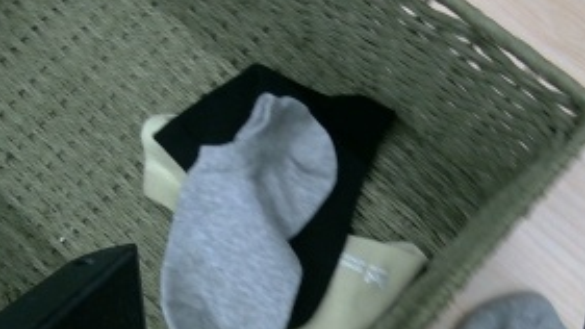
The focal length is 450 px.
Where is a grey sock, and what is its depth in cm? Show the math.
Location: (259, 182)
Edge pixels: (176, 210), (291, 249)
Span in pixels = sqrt((291 - 176)^2 + (249 - 210)^2) = 121 px
Real span ≈ 6.4 cm
Distance = focal length * real span / span in pixels = 450 * 6.4 / 121 = 23.8 cm
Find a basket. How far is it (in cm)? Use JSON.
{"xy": [30, 71], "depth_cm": 31.3}
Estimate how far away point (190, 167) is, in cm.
26.0
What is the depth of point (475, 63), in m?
0.19
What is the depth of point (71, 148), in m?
0.30
